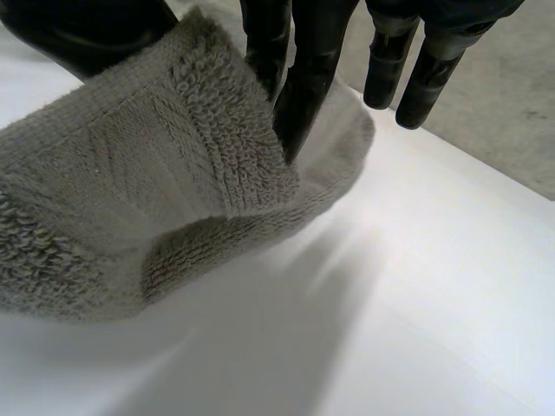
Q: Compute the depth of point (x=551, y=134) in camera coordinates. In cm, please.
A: 57.6 centimeters
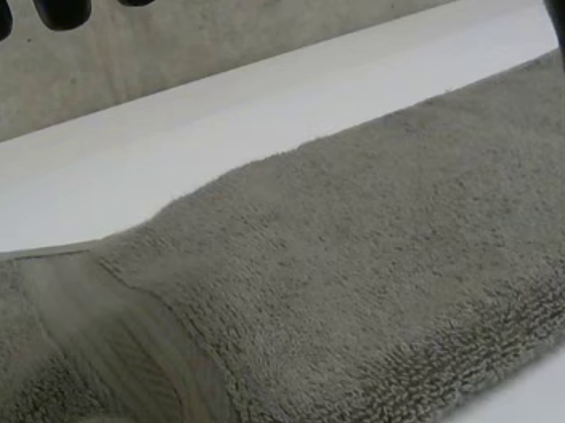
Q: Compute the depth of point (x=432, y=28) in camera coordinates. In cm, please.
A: 79.0 centimeters
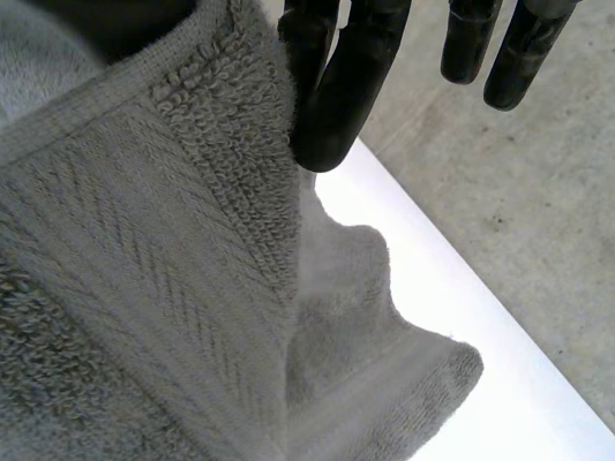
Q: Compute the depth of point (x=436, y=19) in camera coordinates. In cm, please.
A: 67.8 centimeters
